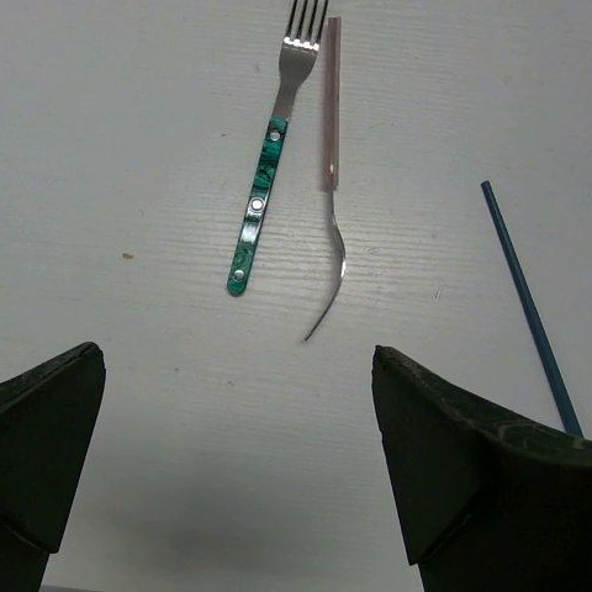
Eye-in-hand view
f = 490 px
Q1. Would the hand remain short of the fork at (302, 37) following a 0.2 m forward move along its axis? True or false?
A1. True.

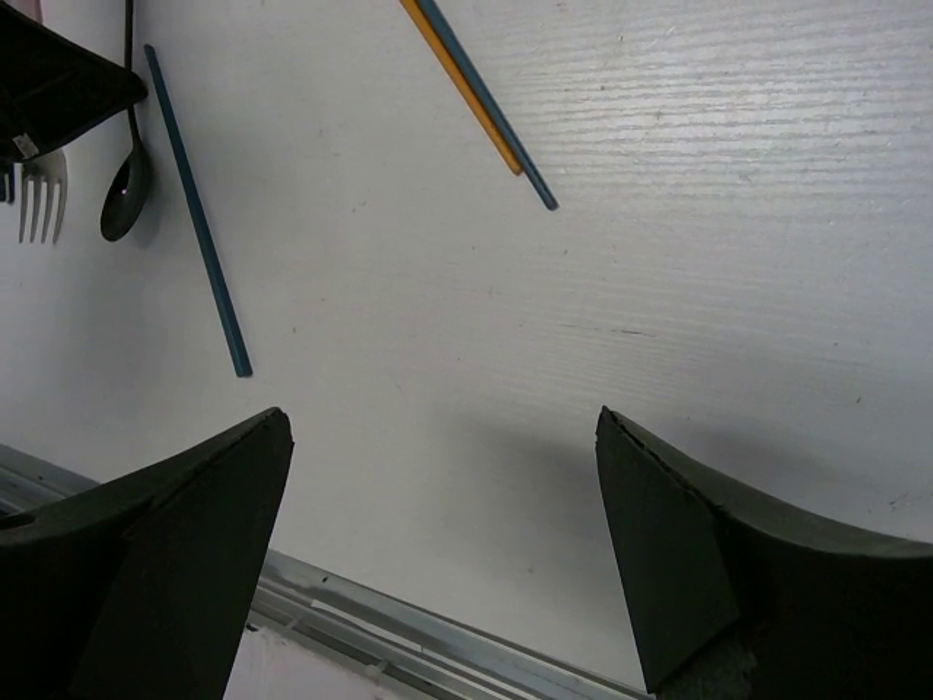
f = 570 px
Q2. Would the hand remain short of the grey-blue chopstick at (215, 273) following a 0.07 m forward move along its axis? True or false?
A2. True.

